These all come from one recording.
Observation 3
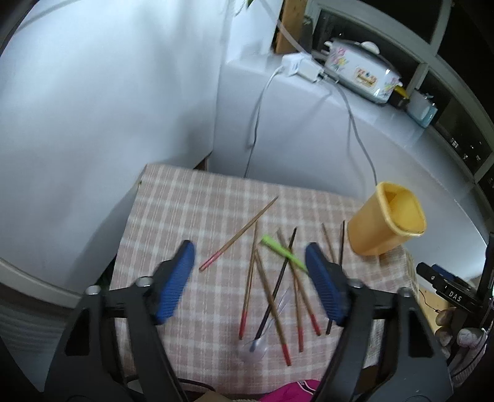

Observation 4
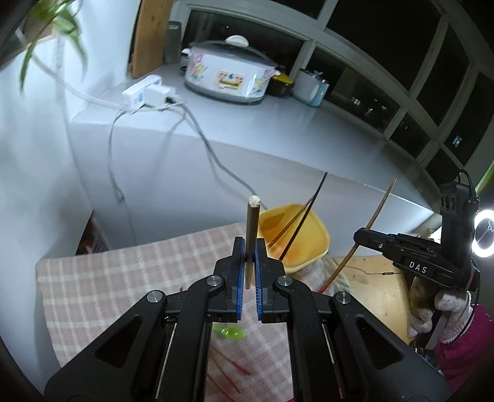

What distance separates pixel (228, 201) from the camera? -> It's about 459 millimeters away.
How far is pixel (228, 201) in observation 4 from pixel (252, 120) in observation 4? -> Straight line: 206 millimeters.
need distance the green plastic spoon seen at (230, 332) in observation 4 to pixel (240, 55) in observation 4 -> 595 millimeters
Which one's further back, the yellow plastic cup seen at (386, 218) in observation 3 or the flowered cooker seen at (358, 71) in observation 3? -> It's the flowered cooker.
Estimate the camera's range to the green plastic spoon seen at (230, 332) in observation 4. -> That's 283 millimeters.
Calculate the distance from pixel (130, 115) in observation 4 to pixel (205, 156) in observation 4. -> About 185 millimeters apart.
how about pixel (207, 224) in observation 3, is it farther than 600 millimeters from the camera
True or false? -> false
